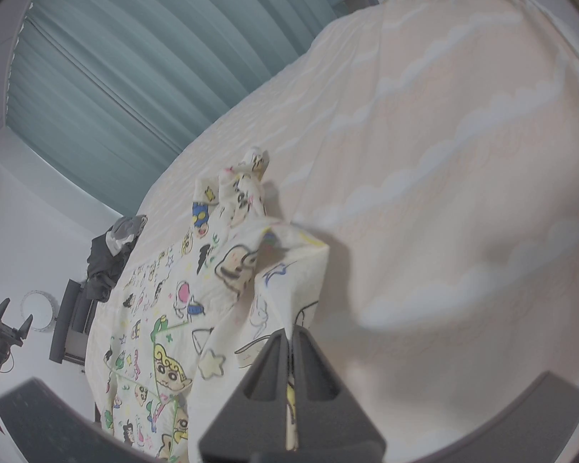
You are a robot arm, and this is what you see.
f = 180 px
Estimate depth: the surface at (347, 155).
Its depth is about 138 mm.
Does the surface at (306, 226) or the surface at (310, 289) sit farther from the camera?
The surface at (306, 226) is farther.
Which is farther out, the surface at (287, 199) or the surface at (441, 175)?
My answer is the surface at (287, 199).
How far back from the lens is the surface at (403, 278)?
I'd estimate 79 mm.
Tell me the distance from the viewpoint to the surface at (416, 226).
88 mm.
